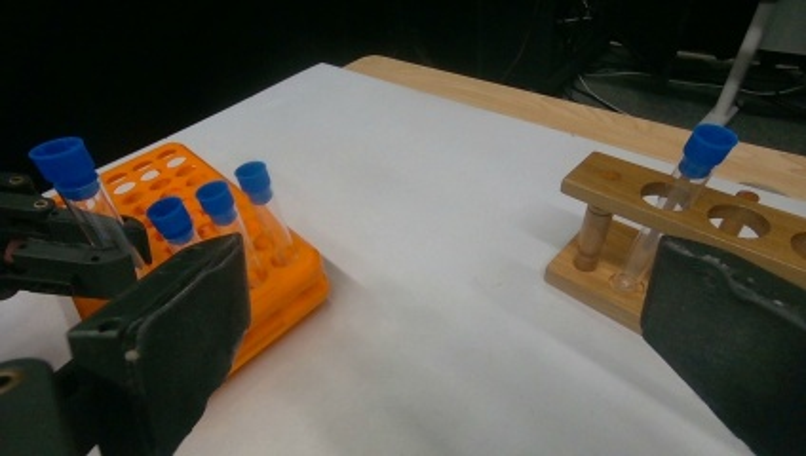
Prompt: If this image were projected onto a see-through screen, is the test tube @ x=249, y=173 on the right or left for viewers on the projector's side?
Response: Left

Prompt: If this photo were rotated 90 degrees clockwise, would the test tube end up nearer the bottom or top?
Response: Top

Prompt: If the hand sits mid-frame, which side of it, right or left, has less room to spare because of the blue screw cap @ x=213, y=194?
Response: Left

